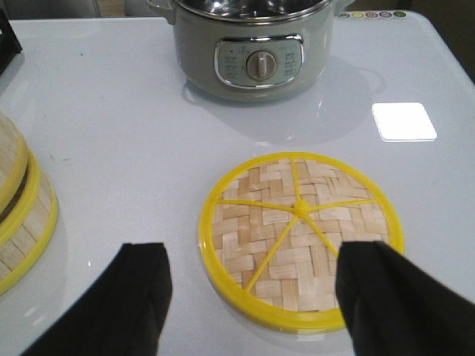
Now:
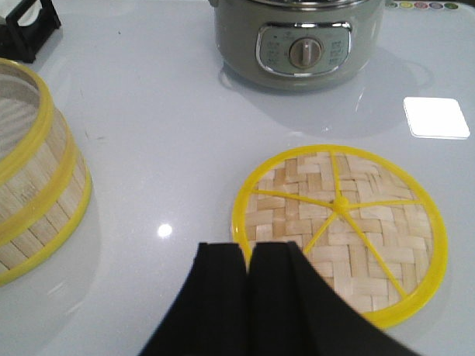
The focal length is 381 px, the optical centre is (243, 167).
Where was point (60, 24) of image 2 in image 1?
[21, 48]
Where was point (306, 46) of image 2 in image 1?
[261, 58]
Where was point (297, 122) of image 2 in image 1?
[260, 131]
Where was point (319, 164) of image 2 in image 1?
[280, 171]
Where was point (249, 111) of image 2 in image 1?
[213, 124]
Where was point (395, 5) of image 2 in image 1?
[347, 16]
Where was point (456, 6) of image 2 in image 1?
[404, 14]
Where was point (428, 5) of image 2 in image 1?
[378, 14]
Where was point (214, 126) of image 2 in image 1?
[179, 141]
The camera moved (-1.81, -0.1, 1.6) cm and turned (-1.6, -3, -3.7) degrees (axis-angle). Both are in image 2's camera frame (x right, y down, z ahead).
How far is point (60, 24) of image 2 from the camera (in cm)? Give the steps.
Same point in image 1: (21, 48)
Lens distortion: small
With the camera's turn undone = (21, 48) rotated by (1.6, 3, 3.7) degrees = (53, 26)
Shift in x = 53 − 60 = -7 px, too small to triangulate
Depth by eye ≈ 68.5 cm
